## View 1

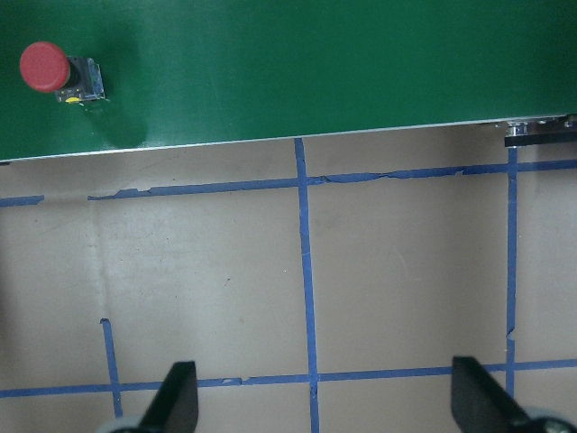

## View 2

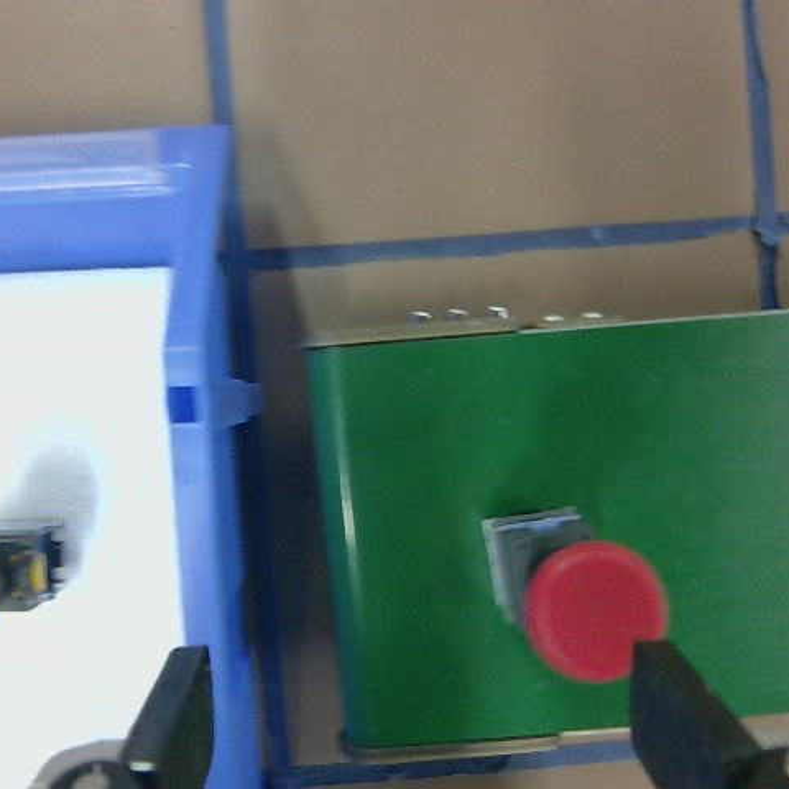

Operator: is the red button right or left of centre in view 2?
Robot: Right
